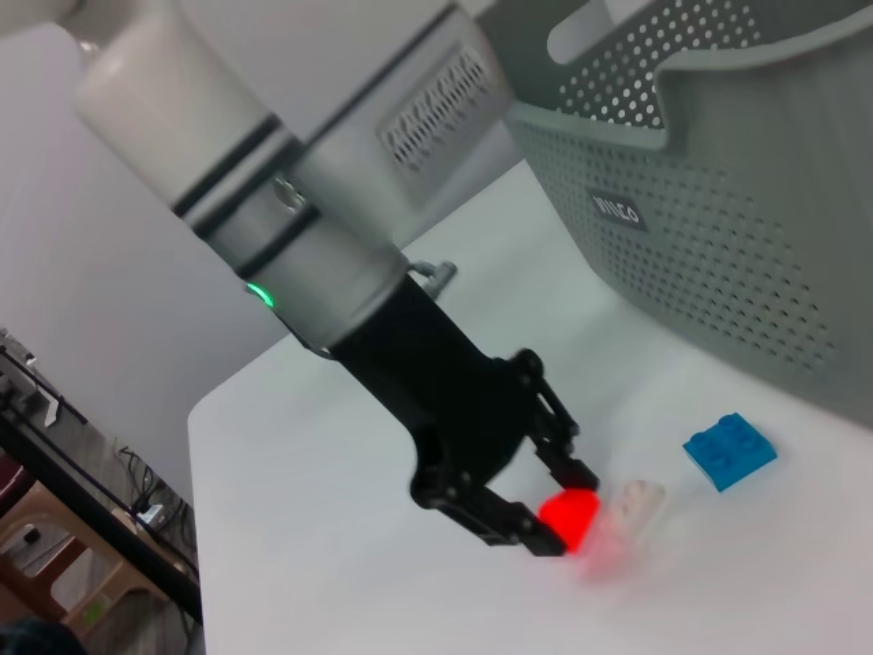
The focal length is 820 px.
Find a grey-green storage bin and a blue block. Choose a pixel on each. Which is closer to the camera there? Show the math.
Grey-green storage bin: pixel (719, 210), depth ≈ 32.4 cm
Blue block: pixel (731, 449), depth ≈ 38.7 cm
Comparison: 32.4 < 38.7
Closer to the camera: grey-green storage bin
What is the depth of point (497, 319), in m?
0.618
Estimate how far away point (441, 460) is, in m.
0.342
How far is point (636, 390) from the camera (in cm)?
47.2
